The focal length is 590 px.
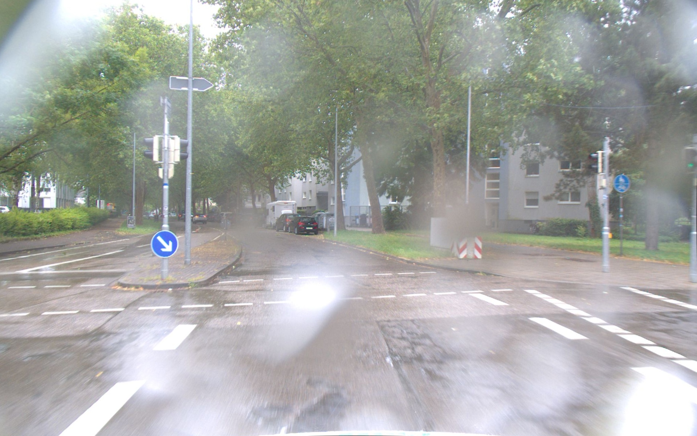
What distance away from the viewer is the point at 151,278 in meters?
13.5

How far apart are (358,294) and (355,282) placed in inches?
88.5

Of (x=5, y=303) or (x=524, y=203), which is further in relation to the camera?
(x=524, y=203)

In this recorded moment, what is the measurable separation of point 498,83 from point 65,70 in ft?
55.6

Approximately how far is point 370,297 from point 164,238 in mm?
5384

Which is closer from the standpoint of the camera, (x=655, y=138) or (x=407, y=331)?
(x=407, y=331)

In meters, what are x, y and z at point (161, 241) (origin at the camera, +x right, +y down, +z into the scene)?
(-4.44, 0.59, 13.52)

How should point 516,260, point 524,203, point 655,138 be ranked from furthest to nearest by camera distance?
point 524,203
point 655,138
point 516,260

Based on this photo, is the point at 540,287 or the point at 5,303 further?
the point at 540,287

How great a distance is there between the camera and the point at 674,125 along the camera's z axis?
1874cm

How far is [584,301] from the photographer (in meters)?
10.7

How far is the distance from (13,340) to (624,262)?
16543 mm

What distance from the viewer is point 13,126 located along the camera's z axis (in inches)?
975

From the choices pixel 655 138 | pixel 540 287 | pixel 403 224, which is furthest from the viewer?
pixel 403 224

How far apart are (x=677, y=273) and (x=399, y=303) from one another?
30.9ft

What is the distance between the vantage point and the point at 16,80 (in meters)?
22.8

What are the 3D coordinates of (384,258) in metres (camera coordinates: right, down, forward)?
(1.04, 1.45, 20.03)

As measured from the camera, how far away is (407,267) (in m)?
17.2

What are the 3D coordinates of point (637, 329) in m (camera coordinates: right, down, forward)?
(3.86, 1.49, 8.00)

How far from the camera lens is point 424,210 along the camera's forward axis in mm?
51267

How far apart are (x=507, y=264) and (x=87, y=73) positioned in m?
19.1

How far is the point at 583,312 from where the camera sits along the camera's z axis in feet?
30.7

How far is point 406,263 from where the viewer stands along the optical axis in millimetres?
18404
